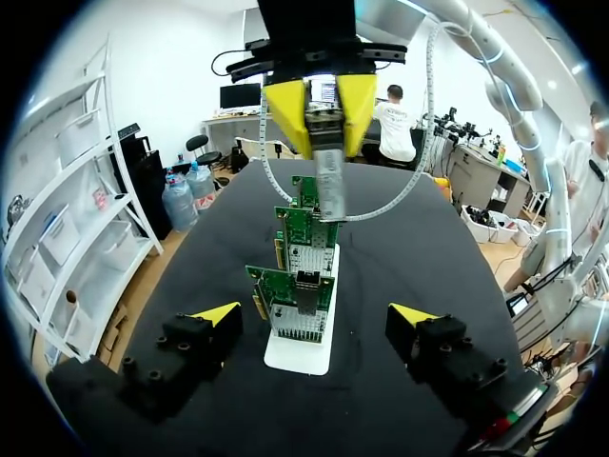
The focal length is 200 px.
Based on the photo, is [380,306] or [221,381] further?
[380,306]

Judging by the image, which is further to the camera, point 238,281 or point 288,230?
point 238,281

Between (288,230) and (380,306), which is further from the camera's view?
(380,306)

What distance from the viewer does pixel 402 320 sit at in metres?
0.084

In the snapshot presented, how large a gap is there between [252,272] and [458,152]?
2.240 metres

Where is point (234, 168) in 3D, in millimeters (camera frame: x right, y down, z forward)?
(-1068, -861, 2457)

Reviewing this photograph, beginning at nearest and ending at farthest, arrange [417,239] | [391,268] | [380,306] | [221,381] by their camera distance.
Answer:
[221,381] < [380,306] < [391,268] < [417,239]

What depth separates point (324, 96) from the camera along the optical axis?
2.239 m

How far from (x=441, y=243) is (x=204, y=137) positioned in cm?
237.7

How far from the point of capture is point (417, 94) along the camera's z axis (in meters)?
2.046

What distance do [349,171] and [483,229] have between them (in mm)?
1665

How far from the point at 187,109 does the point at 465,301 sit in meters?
2.825

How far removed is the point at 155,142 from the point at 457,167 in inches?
121.78

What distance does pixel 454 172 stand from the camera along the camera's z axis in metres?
1.668

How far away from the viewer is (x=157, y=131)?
1379 mm

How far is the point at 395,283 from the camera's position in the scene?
1.016 feet

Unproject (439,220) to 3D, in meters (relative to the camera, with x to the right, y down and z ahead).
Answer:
(0.330, -0.033, 0.453)

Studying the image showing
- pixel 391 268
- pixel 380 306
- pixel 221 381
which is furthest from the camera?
pixel 391 268

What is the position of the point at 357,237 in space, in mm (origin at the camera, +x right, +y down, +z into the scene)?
(86, 9, 393)

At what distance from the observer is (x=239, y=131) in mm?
2759

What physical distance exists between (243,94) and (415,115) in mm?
2286

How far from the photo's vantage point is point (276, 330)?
0.634 feet

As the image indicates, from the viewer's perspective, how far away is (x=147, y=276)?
1.084m
